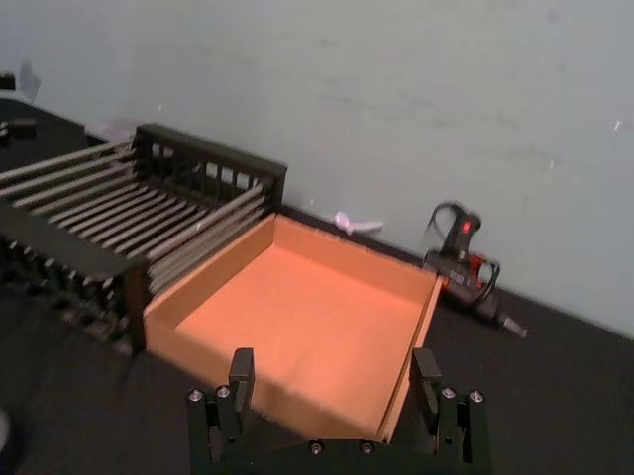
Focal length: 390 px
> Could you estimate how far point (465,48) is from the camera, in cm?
39.3cm.
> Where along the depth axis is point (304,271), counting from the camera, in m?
0.434m.
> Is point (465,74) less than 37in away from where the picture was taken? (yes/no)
Yes.
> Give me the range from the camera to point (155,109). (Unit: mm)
626mm.
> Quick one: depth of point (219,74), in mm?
543mm.
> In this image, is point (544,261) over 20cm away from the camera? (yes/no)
Yes.
